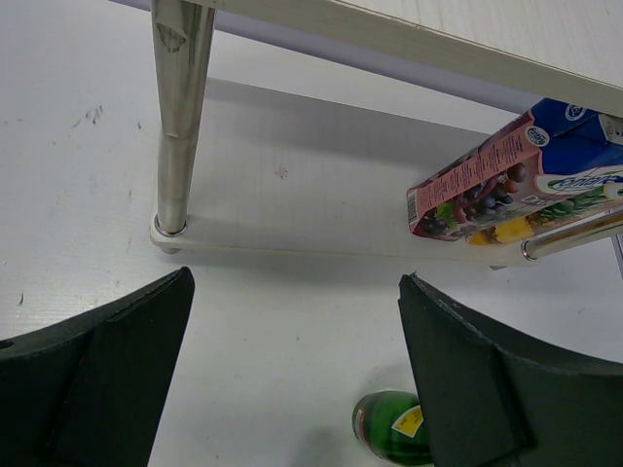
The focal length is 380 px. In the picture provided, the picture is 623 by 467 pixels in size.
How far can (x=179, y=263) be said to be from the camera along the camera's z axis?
418 mm

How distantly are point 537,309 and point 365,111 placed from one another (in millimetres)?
395

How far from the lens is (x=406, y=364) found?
47.2cm

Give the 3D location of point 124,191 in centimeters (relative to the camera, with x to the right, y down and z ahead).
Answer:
(-20.7, -5.0, 42.1)

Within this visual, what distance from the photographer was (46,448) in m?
0.072

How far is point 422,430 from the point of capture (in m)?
0.325

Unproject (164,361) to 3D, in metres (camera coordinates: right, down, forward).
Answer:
(-0.047, 0.041, 0.123)

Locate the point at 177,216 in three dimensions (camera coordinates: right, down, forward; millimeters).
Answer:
(-113, -17, 325)

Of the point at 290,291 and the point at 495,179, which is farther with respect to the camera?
the point at 290,291

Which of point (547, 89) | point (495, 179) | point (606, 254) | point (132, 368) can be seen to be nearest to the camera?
point (132, 368)

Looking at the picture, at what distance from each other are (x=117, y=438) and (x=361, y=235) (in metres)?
0.358

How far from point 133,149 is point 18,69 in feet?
0.493

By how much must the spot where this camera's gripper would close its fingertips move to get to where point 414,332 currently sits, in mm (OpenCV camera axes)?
(41, 15, -20)

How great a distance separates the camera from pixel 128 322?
0.098 metres

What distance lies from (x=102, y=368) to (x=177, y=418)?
1.093ft

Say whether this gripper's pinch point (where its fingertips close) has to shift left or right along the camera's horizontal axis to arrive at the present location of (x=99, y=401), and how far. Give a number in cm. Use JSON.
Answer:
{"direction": "left", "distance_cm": 4.2}

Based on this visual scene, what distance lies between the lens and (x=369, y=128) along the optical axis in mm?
484

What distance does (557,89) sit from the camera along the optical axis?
0.168 m

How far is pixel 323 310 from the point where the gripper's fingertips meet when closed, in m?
0.317

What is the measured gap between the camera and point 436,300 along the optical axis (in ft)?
0.369

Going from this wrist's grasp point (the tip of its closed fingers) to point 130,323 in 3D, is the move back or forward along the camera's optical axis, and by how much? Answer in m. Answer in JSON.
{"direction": "back", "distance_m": 0.050}

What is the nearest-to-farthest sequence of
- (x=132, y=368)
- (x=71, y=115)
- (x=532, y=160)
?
(x=132, y=368) → (x=532, y=160) → (x=71, y=115)

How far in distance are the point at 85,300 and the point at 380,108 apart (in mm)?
472

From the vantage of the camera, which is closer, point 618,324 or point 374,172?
point 374,172

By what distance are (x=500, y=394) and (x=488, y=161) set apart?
320 millimetres

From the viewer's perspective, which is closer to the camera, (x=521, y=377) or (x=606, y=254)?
(x=521, y=377)

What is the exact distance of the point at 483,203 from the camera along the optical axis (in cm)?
36.2
